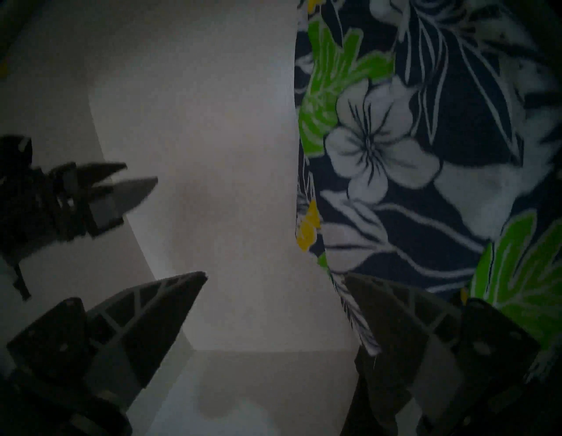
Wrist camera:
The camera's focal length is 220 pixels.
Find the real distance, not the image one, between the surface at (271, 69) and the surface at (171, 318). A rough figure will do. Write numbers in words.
Four hundred nine millimetres.
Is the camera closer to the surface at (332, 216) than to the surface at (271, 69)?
Yes.
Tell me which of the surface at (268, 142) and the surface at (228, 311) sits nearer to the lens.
The surface at (268, 142).
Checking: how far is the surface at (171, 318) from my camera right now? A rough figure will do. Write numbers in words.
Seventy-eight millimetres.
